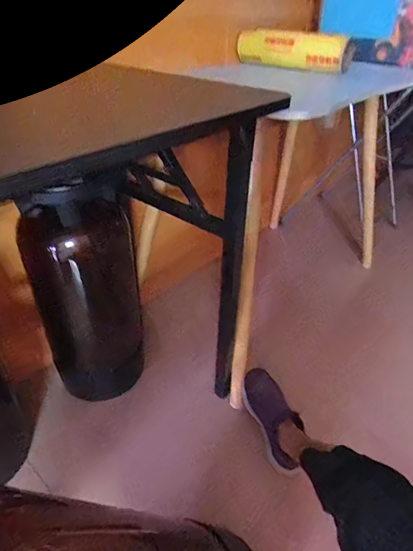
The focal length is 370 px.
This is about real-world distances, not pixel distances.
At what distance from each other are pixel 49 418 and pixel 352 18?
1453 millimetres

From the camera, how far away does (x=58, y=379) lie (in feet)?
3.100

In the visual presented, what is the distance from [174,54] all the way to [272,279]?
108.8 cm

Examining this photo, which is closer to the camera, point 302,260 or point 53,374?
point 53,374

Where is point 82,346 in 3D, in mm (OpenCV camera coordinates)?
(-283, 161, 848)

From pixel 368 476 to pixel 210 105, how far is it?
1.921ft

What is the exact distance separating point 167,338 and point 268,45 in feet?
2.834

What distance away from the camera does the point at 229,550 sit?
0.552 metres

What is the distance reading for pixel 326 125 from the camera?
5.325 ft

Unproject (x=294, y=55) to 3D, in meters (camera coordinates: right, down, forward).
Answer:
(0.240, -0.599, 1.017)

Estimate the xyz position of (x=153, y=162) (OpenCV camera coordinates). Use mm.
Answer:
(-101, -215, 713)

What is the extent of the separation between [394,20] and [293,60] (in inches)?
11.95

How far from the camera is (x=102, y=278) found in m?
0.816

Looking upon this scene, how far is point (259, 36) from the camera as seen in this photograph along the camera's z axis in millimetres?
1036

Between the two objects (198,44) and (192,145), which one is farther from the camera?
(198,44)

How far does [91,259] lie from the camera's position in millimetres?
796

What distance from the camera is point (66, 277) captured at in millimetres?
786

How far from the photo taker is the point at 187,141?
25.85 inches

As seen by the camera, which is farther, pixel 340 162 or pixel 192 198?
pixel 340 162

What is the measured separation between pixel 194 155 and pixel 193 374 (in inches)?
24.17

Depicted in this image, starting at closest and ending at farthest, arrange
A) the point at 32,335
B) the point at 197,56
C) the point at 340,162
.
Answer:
the point at 32,335, the point at 197,56, the point at 340,162

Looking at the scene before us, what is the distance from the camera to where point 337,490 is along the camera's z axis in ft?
1.630

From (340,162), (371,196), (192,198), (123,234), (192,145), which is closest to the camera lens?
(192,145)
